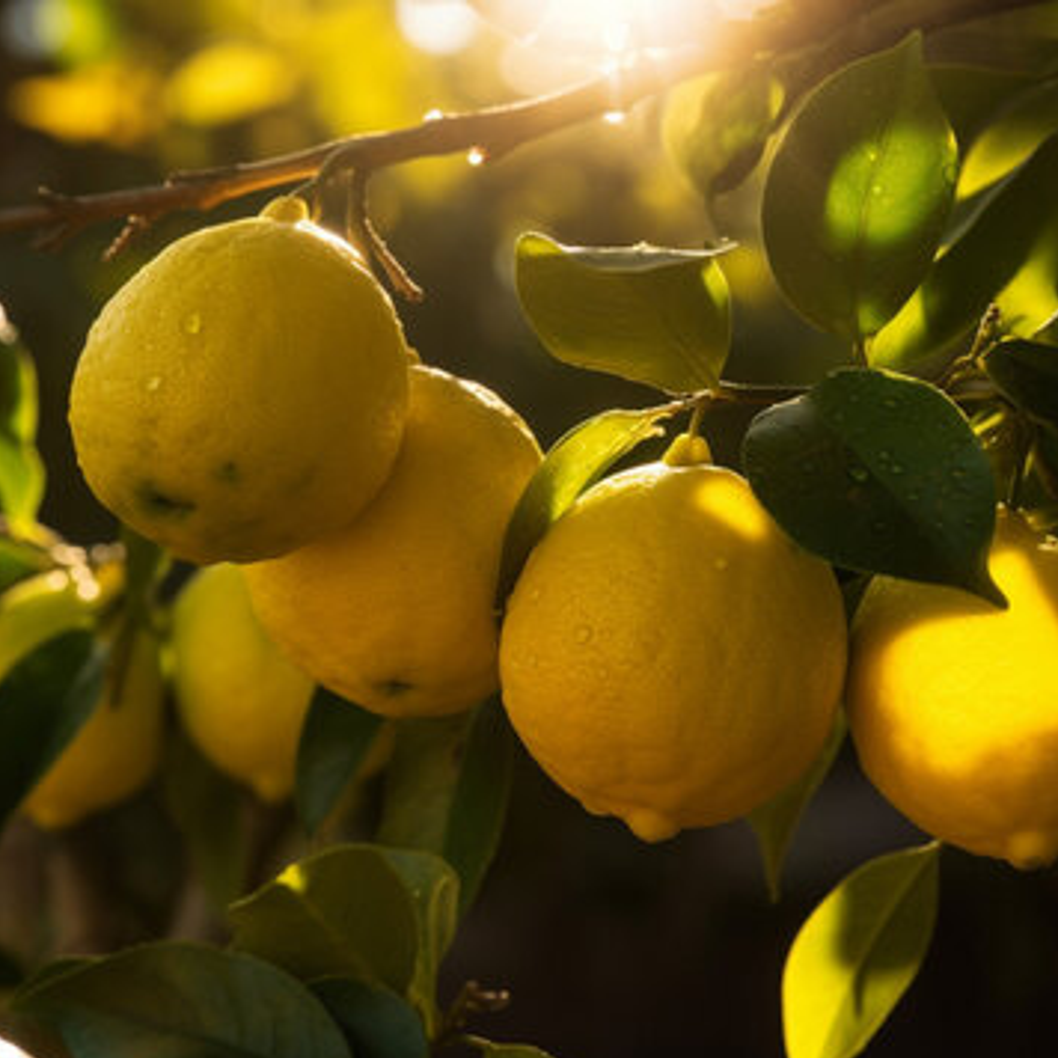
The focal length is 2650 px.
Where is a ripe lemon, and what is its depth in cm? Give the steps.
Pixel: (673, 649)
Endpoints: (676, 830), (679, 438)
Size in the image = √((679 - 676)² + (830 - 438)²) = 392 px
Actual size ≈ 7.5 cm
Distance = focal length × actual size / size in the image = 2650 × 7.5 / 392 = 50.7 cm
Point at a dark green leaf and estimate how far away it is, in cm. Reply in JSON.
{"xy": [7, 762], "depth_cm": 64.9}
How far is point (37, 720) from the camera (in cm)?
66.1
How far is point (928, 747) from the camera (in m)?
0.503
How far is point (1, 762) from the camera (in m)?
0.649
